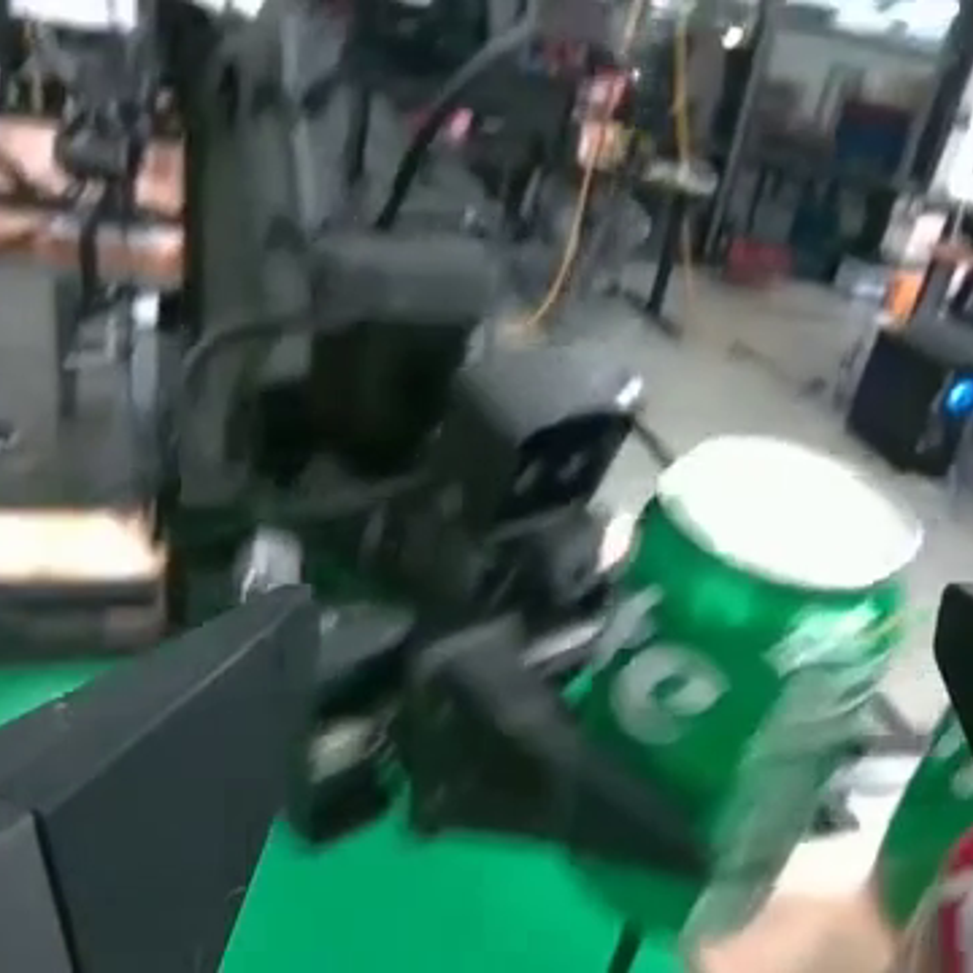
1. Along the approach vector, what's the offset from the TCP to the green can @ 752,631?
5.8 centimetres.
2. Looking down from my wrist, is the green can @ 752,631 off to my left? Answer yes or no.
no
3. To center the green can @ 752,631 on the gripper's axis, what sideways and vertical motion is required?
Right: 2.7 centimetres, down: 3.5 centimetres.
